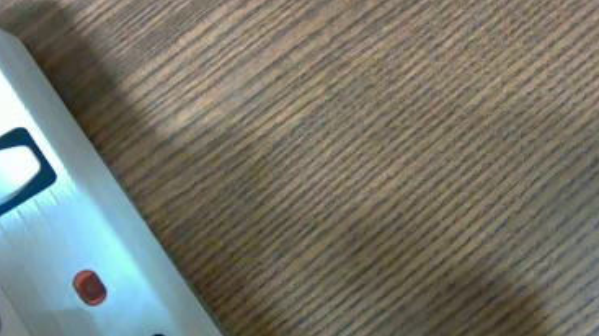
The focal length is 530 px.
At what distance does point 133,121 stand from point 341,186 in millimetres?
56

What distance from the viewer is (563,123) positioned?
0.11 meters

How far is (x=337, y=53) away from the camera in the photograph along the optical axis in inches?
5.11

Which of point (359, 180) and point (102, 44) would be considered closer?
point (359, 180)

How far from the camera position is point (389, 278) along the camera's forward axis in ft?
0.39

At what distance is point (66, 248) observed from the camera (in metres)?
0.12

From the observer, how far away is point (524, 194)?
0.375ft

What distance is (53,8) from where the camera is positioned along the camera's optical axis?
150mm

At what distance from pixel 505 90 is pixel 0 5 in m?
0.13

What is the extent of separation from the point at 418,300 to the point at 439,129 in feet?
0.13

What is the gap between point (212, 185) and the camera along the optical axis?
0.13 m

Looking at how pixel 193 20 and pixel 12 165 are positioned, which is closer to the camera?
pixel 12 165

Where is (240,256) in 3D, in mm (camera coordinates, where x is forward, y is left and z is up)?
(129, 13, -21)

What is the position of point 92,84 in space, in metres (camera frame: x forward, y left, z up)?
(0.145, 0.052, 0.021)

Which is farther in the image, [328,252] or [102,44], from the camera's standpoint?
[102,44]

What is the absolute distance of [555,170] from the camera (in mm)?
113

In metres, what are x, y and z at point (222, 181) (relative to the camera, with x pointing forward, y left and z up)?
(0.133, 0.018, -0.003)

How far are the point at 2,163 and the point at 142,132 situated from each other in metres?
0.03

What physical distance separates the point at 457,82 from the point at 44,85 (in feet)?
0.33

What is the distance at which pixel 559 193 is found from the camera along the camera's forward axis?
112 mm

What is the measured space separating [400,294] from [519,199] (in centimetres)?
3.5
